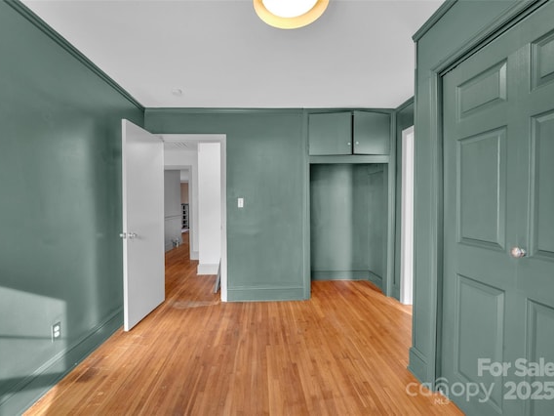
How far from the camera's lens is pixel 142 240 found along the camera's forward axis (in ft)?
9.11

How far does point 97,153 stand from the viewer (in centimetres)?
233

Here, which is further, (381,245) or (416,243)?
(381,245)

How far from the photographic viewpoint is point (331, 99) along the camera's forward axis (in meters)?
3.12

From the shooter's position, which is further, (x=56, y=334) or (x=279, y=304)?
(x=279, y=304)

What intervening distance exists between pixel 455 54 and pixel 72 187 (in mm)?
2680

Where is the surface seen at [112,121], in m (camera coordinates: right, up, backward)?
(-1.58, 0.83, -2.58)

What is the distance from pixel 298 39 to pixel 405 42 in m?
0.78

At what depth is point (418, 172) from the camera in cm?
195

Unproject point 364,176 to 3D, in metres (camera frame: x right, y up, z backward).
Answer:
(1.29, 0.47, -4.15)

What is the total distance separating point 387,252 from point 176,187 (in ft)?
19.8

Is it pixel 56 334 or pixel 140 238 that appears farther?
pixel 140 238

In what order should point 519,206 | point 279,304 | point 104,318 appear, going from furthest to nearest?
point 279,304, point 104,318, point 519,206

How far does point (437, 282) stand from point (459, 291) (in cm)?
14

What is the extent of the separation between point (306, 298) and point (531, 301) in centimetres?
245

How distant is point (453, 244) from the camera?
5.60 ft

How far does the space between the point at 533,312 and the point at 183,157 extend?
19.0 feet

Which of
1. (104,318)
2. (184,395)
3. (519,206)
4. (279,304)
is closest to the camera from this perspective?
(519,206)

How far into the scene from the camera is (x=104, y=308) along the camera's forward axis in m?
2.43

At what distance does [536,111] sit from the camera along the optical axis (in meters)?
1.19

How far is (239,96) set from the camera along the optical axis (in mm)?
2983

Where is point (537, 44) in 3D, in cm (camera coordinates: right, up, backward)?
(109, 68, -120)

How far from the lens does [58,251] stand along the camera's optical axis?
6.09 feet
